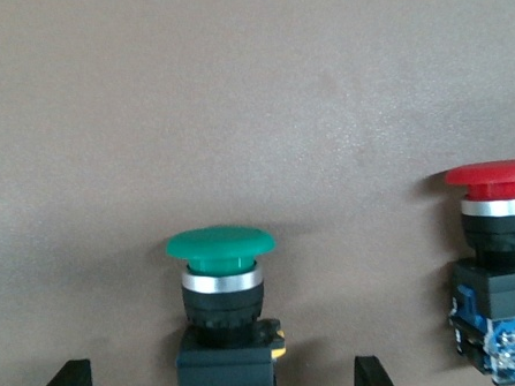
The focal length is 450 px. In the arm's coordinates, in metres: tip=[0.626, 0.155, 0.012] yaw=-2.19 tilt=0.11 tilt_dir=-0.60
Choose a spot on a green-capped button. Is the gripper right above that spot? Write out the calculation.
Green-capped button: at (221, 330)
Going straight down, the gripper lands at: (223, 365)
Gap right in the picture ≈ 0.001 m
Gap up in the picture ≈ 0.016 m
Picture right, in the arm's axes = (cos(yaw), sin(yaw)) = (cos(-2.19), sin(-2.19)) = (-0.580, -0.814)
Picture up, in the arm's axes = (-sin(yaw), cos(yaw)) = (0.814, -0.580)
Move = gap right × picture right + gap up × picture up = 0.001 × (-0.580, -0.814) + 0.016 × (0.814, -0.580) = (0.012, -0.010) m
New position = tip + move = (0.626, 0.155) + (0.012, -0.010) = (0.638, 0.145) m
Length of the move = √(0.012² + (-0.010)²) = 0.016 m
Lined up (within 0.02 m)? 0.016 < 0.02, so yes
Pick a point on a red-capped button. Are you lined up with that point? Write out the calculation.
Red-capped button: at (508, 270)
Going straight down, the gripper lands at: (223, 365)
Gap right in the picture ≈ 0.101 m
Gap up in the picture ≈ 0.035 m
Picture right, in the arm's axes = (cos(yaw), sin(yaw)) = (cos(-2.19), sin(-2.19)) = (-0.580, -0.814)
Picture up, in the arm's axes = (-sin(yaw), cos(yaw)) = (0.814, -0.580)
Move = gap right × picture right + gap up × picture up = 0.101 × (-0.580, -0.814) + 0.035 × (0.814, -0.580) = (-0.030, -0.103) m
New position = tip + move = (0.626, 0.155) + (-0.030, -0.103) = (0.596, 0.052) m
Length of the move = √((-0.030)² + (-0.103)²) = 0.107 m
Lined up (within 0.02 m)? 0.107 ≥ 0.02, so no
